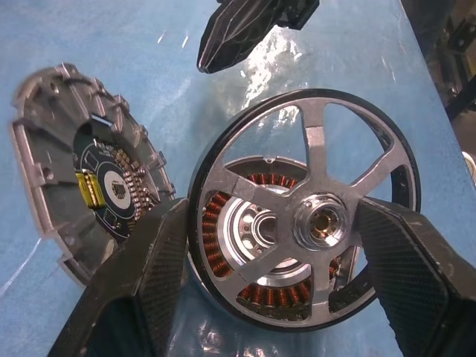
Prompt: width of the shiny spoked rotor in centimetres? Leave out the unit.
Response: 6.0

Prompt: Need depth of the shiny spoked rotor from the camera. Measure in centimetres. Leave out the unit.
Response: 14.7

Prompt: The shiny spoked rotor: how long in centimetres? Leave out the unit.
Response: 9.1

